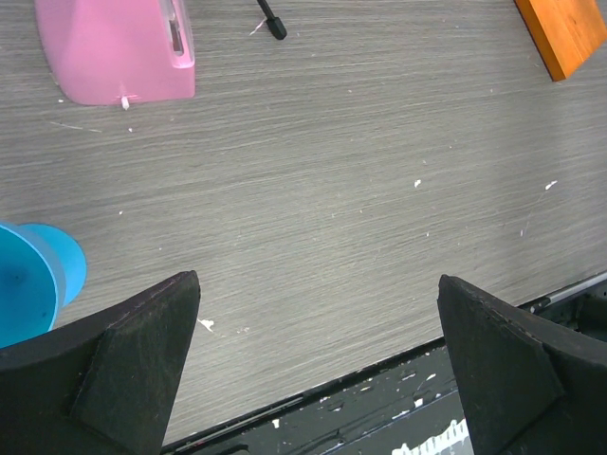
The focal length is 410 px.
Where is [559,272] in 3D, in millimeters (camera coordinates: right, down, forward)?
(371, 65, 571)

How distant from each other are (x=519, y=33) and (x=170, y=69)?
1.539 ft

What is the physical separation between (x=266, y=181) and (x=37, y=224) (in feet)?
0.65

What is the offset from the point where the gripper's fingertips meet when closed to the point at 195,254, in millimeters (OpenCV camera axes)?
(-104, 6, 239)

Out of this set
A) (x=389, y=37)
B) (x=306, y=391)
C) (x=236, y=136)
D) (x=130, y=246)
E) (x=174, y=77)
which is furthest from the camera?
(x=389, y=37)

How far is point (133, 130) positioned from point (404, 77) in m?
0.30

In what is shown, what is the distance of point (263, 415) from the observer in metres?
0.42

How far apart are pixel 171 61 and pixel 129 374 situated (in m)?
0.27

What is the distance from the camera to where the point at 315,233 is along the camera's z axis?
0.43 meters

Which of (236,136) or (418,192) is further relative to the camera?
(418,192)

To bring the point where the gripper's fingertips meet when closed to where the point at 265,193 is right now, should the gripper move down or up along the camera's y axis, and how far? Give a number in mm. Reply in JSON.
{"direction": "up", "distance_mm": 52}

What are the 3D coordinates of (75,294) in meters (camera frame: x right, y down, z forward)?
(-0.190, 0.056, 0.350)

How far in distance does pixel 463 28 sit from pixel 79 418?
0.56m

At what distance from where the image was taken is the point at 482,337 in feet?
0.34

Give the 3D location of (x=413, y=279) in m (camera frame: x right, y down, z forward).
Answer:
(0.130, 0.061, 0.478)

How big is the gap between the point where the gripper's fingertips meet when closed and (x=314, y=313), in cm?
29.2

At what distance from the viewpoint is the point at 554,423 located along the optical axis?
0.07 metres

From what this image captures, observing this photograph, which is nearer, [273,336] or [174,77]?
[174,77]

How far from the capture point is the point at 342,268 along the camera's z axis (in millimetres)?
443

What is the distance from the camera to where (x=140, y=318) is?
10.3cm

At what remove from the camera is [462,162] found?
0.50 m

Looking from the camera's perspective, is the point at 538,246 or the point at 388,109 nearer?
the point at 388,109

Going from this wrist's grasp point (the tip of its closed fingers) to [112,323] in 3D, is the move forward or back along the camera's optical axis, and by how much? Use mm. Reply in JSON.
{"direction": "back", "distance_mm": 54}

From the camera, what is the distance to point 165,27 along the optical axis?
268mm

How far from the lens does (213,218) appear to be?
39.3cm

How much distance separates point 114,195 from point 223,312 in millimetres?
144

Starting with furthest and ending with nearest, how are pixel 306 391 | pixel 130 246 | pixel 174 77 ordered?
1. pixel 306 391
2. pixel 130 246
3. pixel 174 77
